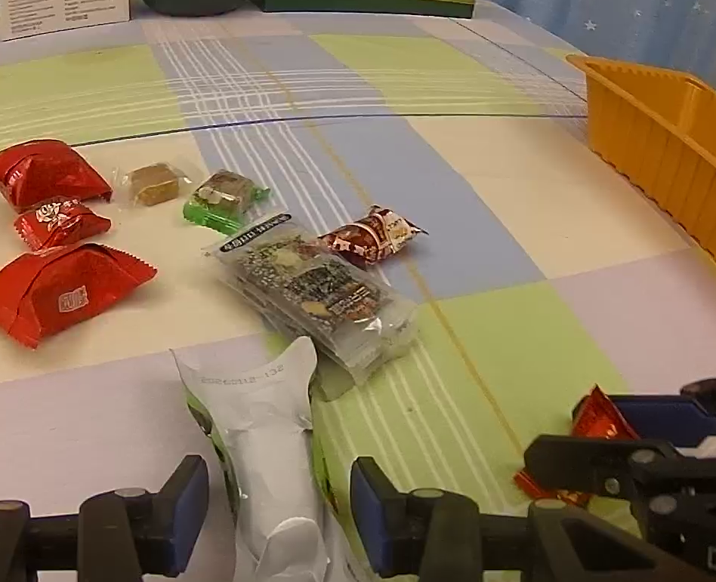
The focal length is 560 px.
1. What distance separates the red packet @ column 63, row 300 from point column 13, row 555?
Straight line: 5.8 in.
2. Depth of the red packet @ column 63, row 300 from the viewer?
The red packet @ column 63, row 300 sits about 7.7 in away.
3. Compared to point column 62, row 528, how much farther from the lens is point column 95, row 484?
About 3.0 in further away.
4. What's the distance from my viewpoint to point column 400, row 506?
Its depth is about 4.1 in.
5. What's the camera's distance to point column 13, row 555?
Somewhere near 2.6 in.
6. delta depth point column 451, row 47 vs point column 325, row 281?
12.7 in farther.
